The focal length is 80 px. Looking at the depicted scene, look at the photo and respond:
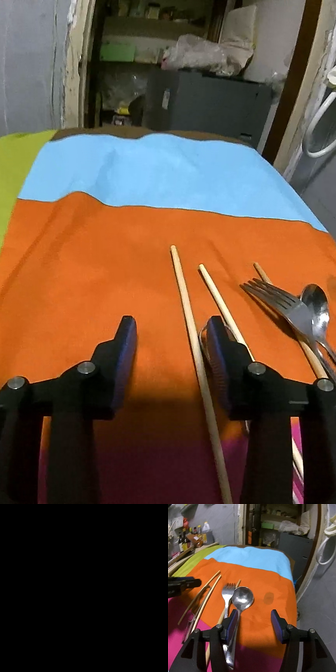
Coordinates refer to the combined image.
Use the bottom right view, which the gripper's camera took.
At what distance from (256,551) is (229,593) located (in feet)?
0.839

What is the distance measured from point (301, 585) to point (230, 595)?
0.877 metres

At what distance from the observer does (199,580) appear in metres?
0.150

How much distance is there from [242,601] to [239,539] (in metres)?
0.658

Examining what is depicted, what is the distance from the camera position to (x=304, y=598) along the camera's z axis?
2.696 ft

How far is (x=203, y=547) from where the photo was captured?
20.67 inches

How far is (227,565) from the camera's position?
25.0 cm

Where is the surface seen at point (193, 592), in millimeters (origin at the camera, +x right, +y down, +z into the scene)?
(-150, 11, 166)

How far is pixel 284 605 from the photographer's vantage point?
14.5 cm

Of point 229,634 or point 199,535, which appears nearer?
point 229,634

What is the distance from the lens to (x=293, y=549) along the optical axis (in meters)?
0.827

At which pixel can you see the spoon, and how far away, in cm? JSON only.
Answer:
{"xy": [243, 598], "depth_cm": 14.8}

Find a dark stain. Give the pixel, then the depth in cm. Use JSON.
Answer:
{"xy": [268, 598], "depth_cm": 16.0}

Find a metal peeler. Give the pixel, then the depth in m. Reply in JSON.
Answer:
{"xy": [189, 627], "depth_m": 0.102}

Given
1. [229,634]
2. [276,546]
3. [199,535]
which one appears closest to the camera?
[229,634]

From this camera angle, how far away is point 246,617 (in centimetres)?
12.9

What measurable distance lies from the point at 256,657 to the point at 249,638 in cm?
3.4

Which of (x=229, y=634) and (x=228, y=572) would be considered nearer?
(x=229, y=634)

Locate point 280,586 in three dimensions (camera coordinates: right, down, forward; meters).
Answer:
(0.066, -0.003, 0.180)

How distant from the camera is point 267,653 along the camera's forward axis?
8.3 centimetres
